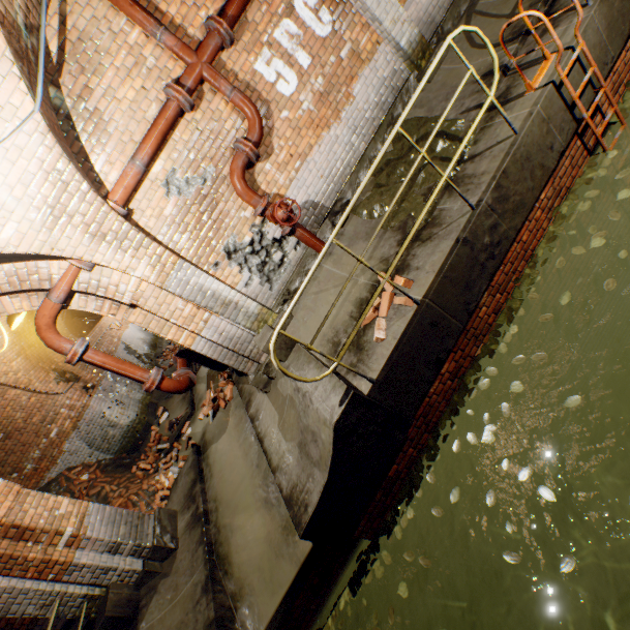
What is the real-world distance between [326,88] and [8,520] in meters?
7.69

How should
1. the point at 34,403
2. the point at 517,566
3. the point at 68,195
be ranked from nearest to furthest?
the point at 68,195 → the point at 517,566 → the point at 34,403

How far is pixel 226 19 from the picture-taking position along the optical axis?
162 inches

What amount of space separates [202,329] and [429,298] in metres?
3.24

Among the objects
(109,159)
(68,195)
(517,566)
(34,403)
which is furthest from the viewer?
(34,403)

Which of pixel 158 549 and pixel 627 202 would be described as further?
pixel 158 549

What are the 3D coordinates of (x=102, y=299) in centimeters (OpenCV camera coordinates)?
(-285, -21, 446)

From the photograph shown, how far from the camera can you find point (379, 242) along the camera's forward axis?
4.75 m

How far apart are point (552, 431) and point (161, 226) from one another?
666 centimetres

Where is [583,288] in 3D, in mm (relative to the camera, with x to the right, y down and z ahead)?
(3911, -397, 4787)

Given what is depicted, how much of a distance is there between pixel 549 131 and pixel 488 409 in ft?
11.5

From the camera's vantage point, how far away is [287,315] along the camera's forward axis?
3.10 m

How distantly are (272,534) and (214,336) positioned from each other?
2.80 meters

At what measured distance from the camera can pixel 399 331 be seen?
3.74 m

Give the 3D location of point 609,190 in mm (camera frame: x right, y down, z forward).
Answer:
(4099, -1731, 4550)

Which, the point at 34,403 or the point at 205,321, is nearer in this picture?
the point at 205,321

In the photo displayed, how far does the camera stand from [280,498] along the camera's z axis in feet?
15.0

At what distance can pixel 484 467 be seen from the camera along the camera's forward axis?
4.76m

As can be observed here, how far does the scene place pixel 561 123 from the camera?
151 inches

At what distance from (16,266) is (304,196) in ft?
12.6

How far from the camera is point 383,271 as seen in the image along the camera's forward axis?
14.3 ft

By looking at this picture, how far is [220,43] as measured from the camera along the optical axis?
419cm

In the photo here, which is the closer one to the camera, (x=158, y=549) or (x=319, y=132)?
(x=319, y=132)
